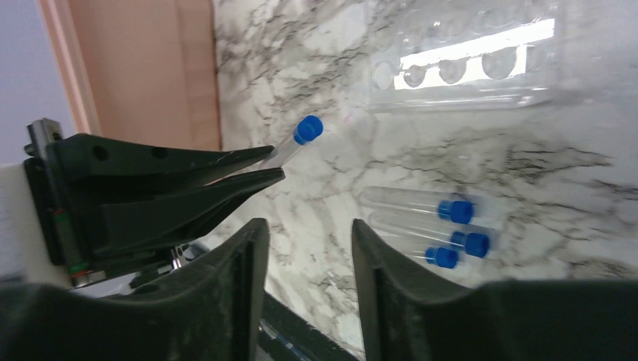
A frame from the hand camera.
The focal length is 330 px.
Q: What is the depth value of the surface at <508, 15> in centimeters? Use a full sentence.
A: The distance from the camera to the surface at <508, 15> is 14.5 centimetres.
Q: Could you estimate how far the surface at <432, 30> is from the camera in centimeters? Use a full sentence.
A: The distance between the lens and the surface at <432, 30> is 17.4 centimetres.
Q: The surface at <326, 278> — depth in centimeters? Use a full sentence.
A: Along the camera's viewing axis, the surface at <326, 278> is 31.9 centimetres out.
